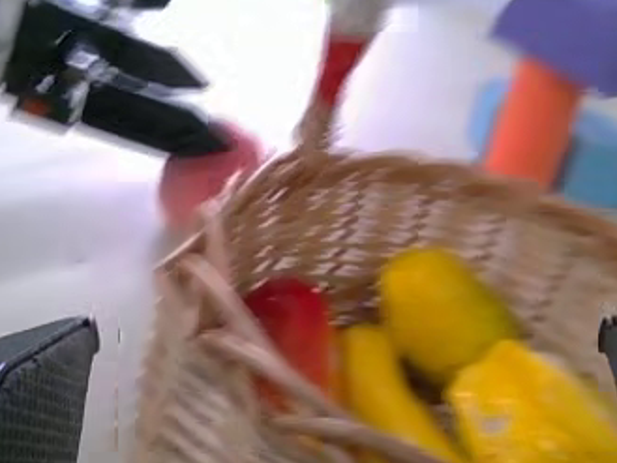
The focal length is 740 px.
What distance separates the point at [270, 179] from the camera in centimeters? Format: JSON
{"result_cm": 26.1}
For this photo, is the point at [62, 83] or the point at [542, 145] closer to the camera? Format: JSON
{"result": "point at [62, 83]"}
So how far away from us is the point at [147, 38] in this picture in centimeters? Format: JSON
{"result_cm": 33.5}
Depth to the point at [68, 72], please. In centimeters, please. Format: JSON
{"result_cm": 30.8}
